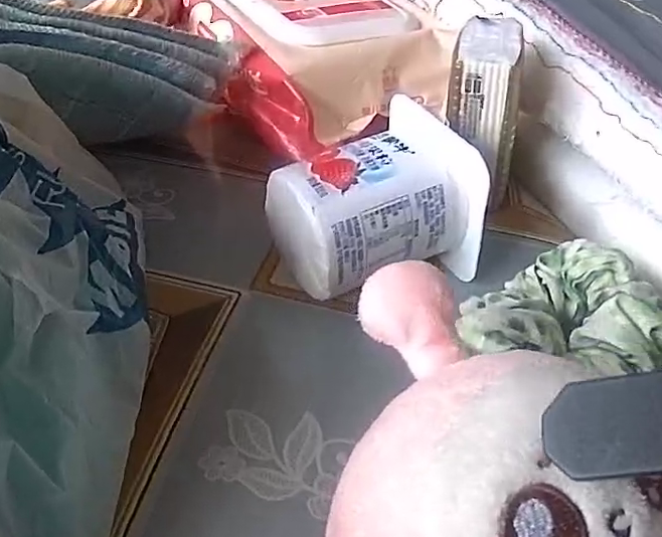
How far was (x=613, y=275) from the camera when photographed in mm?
259

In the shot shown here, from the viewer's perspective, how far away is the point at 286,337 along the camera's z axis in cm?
26.7

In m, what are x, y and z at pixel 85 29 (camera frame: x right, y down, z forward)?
(-0.103, -0.101, 0.288)

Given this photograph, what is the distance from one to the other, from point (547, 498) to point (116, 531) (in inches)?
5.02

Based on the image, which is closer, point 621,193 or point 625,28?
point 621,193

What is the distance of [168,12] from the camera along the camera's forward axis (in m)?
0.405

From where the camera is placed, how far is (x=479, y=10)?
1.227 ft

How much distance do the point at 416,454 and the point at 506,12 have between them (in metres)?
0.284

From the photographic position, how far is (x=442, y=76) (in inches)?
14.23

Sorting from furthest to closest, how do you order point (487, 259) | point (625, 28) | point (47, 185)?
point (625, 28)
point (487, 259)
point (47, 185)

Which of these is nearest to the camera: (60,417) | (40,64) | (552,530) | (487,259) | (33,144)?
(552,530)

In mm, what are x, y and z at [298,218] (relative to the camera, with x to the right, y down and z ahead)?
(-12, -18, 263)

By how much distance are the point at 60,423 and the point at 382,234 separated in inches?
5.18

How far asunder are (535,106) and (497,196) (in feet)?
0.169

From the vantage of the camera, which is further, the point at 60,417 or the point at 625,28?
the point at 625,28

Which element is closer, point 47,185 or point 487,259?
point 47,185

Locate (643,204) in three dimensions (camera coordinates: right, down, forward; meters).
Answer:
(0.127, -0.030, 0.292)

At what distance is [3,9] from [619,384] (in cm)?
26.1

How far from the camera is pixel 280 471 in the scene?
0.222 meters

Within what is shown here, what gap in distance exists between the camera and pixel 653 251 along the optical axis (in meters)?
0.292

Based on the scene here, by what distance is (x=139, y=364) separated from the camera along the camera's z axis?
0.228 metres

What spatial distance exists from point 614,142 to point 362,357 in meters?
0.147

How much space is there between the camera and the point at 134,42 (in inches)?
12.05
